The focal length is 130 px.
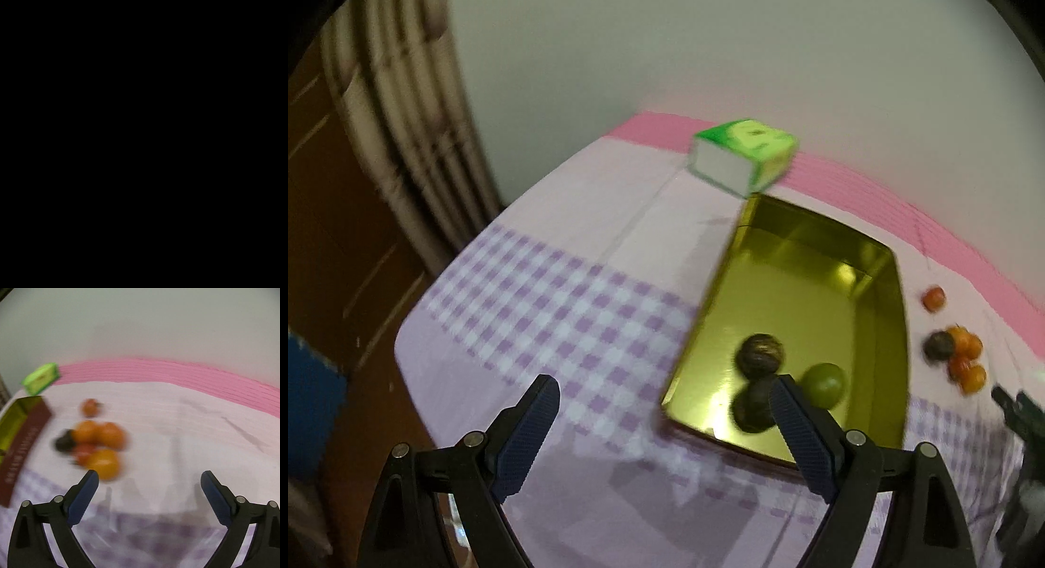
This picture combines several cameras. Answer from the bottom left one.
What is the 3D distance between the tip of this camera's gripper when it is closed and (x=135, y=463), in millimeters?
38

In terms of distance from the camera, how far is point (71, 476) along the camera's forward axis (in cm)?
15.5

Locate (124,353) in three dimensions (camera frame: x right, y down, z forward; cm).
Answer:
(-5.3, -23.7, 37.6)

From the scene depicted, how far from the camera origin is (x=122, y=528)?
0.112m

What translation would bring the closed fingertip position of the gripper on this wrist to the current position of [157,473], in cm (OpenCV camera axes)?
(1.1, 1.2, 2.4)

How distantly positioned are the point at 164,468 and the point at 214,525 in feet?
0.306

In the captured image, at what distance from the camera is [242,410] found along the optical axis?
214 mm

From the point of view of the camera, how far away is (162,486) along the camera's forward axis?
14.0cm

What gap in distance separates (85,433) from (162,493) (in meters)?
0.118

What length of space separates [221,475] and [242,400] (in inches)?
7.97

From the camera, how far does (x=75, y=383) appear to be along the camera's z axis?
12.54 inches

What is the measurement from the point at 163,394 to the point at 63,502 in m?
0.231

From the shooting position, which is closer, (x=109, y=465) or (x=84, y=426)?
(x=109, y=465)

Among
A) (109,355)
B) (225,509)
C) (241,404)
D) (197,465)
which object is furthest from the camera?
(109,355)

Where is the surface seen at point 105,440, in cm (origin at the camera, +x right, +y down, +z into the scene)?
(-4.2, 1.4, 15.6)

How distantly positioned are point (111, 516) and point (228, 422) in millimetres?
219

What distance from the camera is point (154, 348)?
13.37 inches

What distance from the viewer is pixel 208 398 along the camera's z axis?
234 millimetres

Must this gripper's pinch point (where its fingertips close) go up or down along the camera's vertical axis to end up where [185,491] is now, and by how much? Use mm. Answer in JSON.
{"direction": "down", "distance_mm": 29}

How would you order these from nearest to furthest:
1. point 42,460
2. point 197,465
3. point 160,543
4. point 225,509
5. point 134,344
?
point 225,509
point 160,543
point 197,465
point 42,460
point 134,344

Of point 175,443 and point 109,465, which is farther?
point 175,443

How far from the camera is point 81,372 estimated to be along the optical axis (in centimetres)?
36.9

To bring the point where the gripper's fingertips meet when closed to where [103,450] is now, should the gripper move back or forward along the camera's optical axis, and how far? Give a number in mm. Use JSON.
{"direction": "forward", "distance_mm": 19}

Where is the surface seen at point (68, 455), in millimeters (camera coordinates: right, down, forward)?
(-108, 40, 175)

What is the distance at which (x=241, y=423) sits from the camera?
183 mm

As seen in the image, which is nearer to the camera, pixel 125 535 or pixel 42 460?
pixel 125 535

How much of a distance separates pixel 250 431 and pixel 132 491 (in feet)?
0.697
